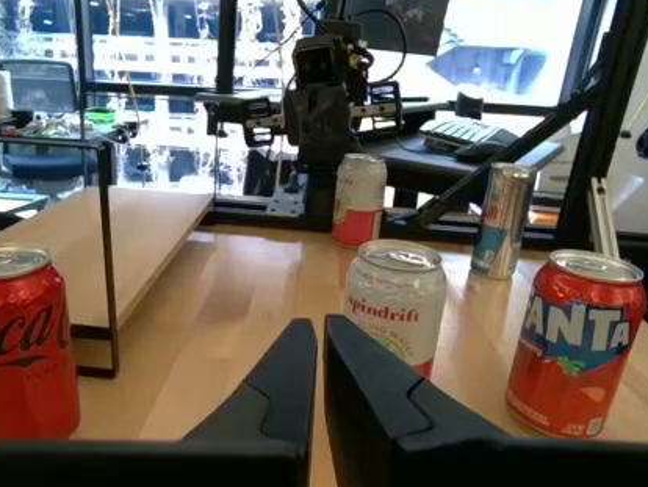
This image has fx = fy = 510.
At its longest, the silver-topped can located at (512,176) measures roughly 13.6 cm.
